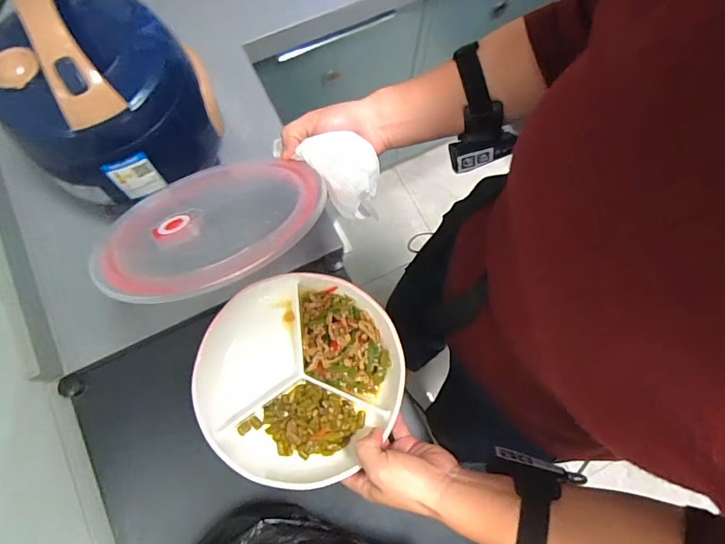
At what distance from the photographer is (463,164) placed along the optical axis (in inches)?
17.88

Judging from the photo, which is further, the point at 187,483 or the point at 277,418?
the point at 187,483

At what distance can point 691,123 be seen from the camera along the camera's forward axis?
188 millimetres

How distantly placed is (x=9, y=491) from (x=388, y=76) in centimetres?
95.5

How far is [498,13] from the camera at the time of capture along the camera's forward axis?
93.2 centimetres

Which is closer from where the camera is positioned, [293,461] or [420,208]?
[293,461]

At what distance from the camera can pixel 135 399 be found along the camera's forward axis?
56.2 cm

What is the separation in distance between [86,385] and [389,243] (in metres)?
0.957

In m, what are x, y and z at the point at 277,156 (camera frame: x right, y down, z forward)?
(-0.088, -0.118, 0.436)

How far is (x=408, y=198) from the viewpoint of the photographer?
4.614 ft

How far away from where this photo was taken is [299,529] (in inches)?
17.01

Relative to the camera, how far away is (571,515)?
32.6 centimetres

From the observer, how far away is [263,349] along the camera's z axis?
441 mm

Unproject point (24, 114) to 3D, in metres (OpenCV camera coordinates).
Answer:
(-0.321, -0.150, 0.405)

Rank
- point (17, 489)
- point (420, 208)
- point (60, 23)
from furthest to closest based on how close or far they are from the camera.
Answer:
point (420, 208), point (17, 489), point (60, 23)

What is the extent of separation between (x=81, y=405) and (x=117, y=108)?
0.362 metres

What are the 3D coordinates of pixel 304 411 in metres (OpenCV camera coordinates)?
(-0.058, 0.140, 0.425)

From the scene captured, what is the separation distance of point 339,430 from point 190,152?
0.397 meters

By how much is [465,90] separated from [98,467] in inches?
23.39

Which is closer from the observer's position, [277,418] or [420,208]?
[277,418]

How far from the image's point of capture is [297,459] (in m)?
0.422

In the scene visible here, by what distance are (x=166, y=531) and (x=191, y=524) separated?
0.028 m

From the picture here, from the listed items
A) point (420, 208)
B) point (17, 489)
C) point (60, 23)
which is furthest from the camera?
point (420, 208)
